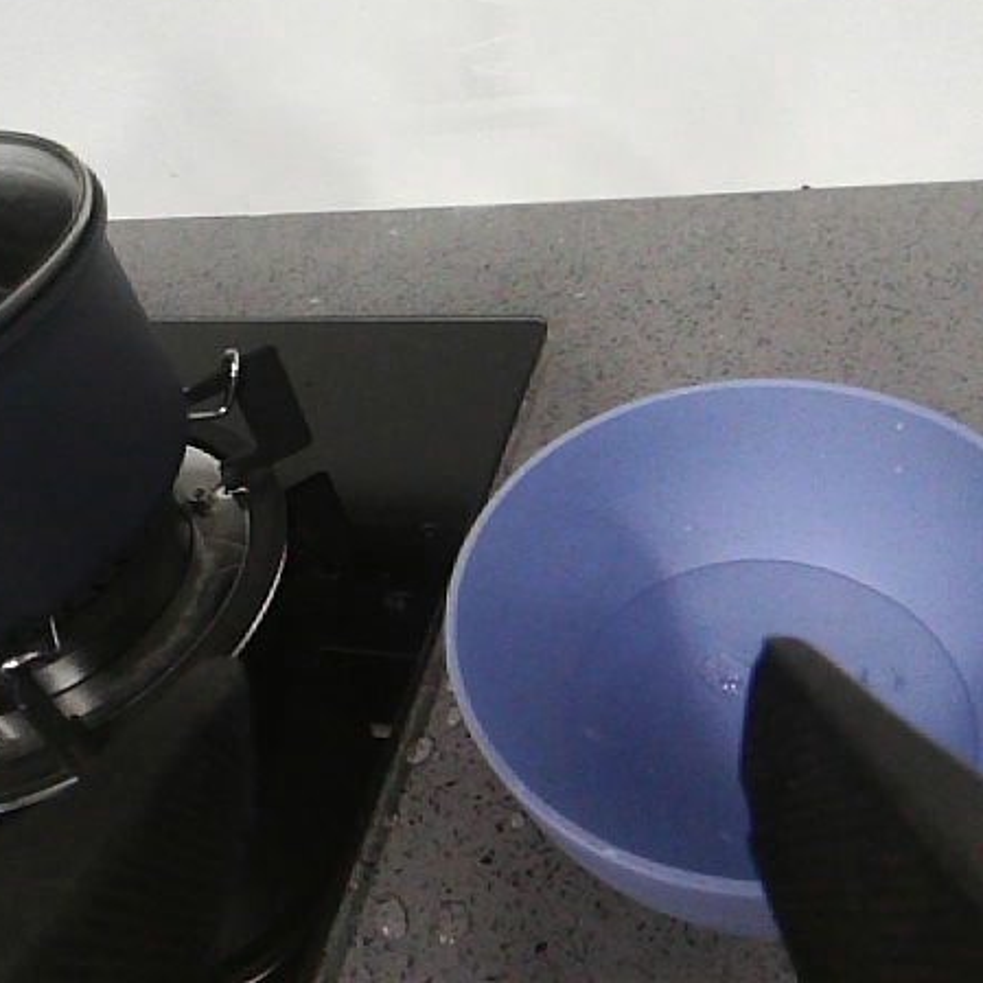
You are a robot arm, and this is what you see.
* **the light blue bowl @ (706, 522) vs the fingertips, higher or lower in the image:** Higher
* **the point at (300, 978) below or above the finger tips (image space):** Below
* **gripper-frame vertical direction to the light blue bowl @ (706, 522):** Down
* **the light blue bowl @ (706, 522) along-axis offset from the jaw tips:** 190 millimetres
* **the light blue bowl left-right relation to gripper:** Right
